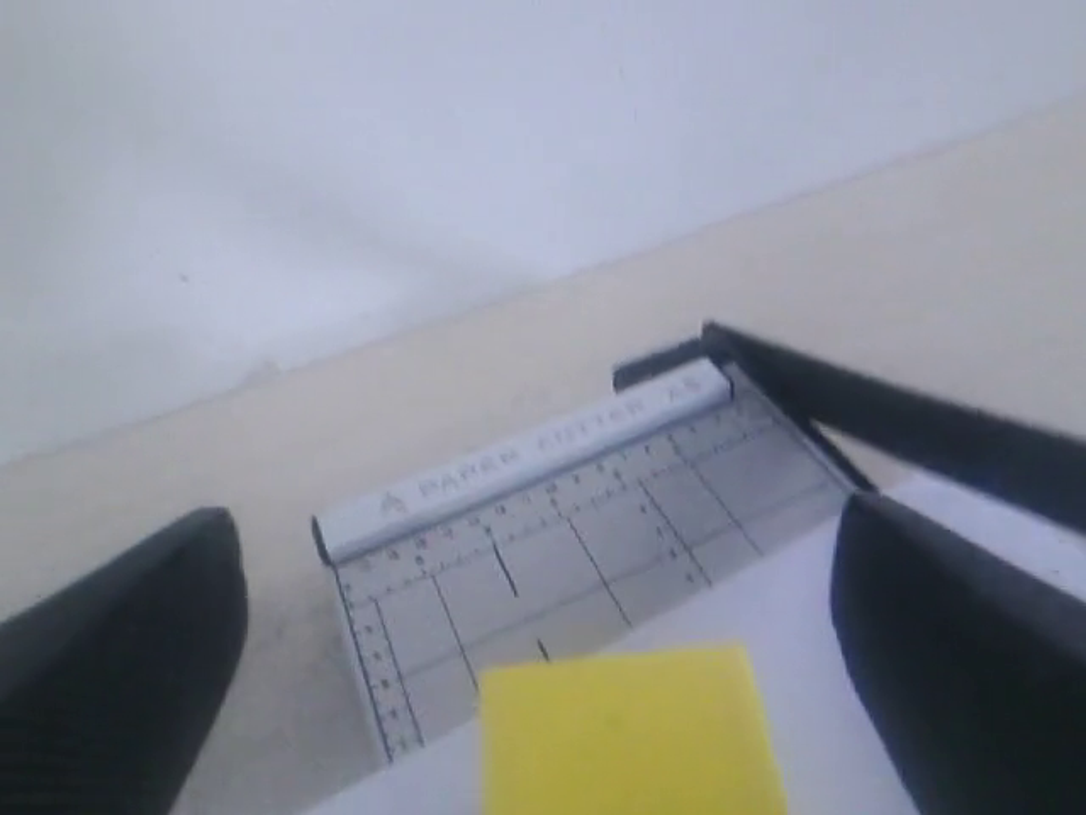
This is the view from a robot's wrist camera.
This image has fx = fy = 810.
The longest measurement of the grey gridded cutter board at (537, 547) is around 176 millimetres.
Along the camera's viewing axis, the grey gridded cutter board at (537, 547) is 279 millimetres out.
